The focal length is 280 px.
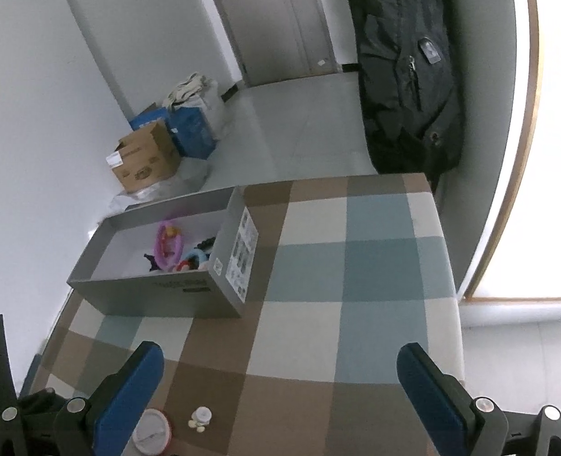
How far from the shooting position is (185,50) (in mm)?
1635

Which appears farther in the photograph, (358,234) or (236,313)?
(358,234)

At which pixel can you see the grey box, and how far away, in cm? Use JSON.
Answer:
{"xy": [165, 286], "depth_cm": 19.7}

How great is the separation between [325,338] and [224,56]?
102.60 inches

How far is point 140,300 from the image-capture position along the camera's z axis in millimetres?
220

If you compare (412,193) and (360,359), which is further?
(412,193)

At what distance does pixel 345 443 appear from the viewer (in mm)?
128

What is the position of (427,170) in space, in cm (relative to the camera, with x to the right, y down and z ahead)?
(24.0, -10.1, 41.1)

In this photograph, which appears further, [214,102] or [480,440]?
[214,102]

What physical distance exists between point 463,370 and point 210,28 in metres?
2.624

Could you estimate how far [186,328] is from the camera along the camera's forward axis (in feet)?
0.736

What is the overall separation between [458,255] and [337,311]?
36.6 centimetres

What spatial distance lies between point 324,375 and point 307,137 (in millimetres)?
1292

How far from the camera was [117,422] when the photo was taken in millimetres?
56

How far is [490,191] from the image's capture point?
0.949 feet

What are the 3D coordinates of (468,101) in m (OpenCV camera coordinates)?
(0.273, -0.196, 0.315)

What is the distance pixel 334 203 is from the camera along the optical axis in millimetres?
287

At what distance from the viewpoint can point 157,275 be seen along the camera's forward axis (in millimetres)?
188

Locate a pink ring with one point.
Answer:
[168,240]
